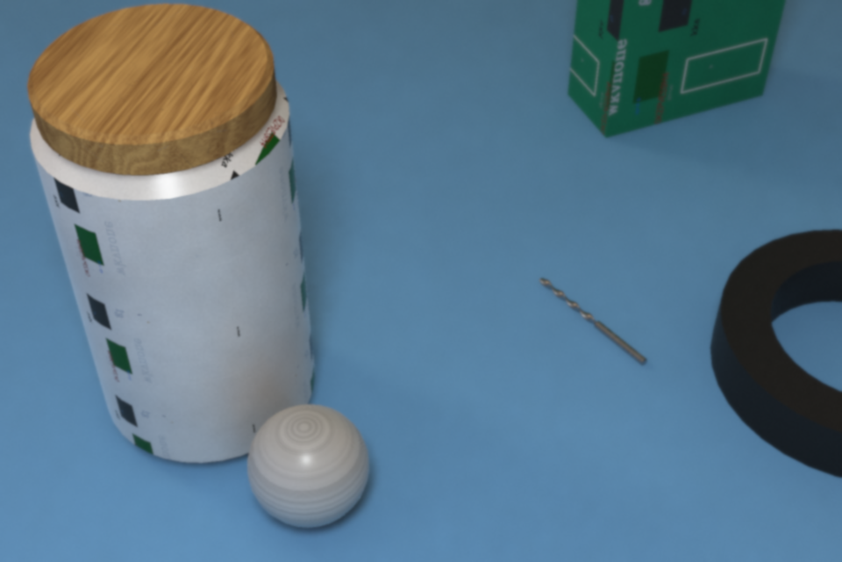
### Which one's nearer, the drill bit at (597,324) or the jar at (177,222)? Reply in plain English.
That would be the jar.

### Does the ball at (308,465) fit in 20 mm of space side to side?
Nope.

